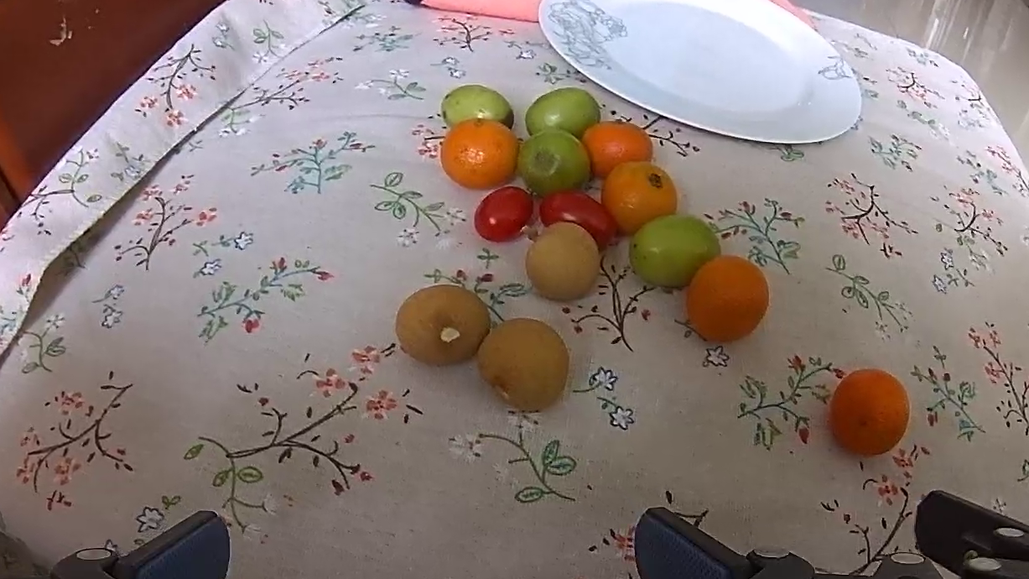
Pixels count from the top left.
Operator: To blur out the white plate located at x=700, y=52 for privacy, which half of the image should I blur, right or left?
Robot: right
Operator: If you swept your gaze across the photo from one side edge to the other, which edge, left or right, should you start from to reach the white plate located at x=700, y=52 as early as possible?
Robot: right
